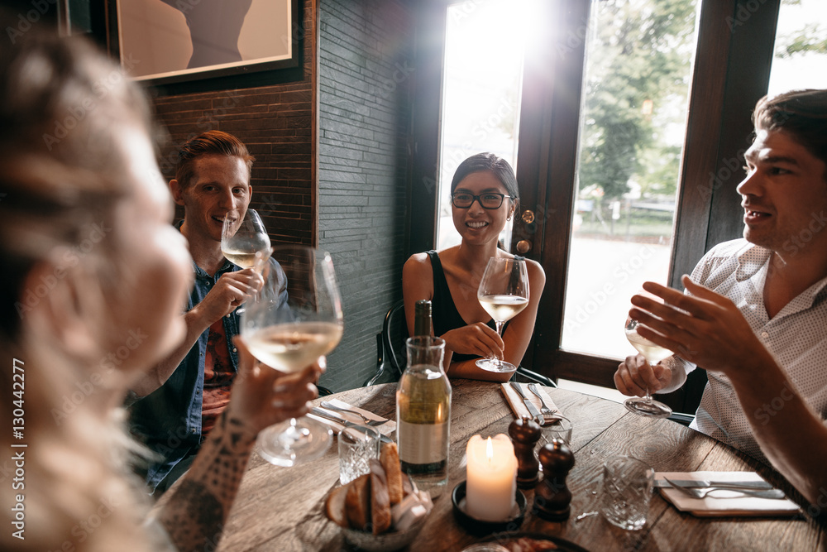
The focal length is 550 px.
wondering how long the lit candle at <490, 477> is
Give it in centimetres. Estimated 10.1 centimetres.
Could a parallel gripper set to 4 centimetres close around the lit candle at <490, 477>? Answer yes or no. no
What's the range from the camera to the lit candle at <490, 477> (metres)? Depth: 0.661 metres.
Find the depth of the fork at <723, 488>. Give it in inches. Depth: 30.1 inches.
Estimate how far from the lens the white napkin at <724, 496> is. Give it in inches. I'd say 29.4 inches.
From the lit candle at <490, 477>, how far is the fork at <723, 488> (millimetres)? I get 360 millimetres.
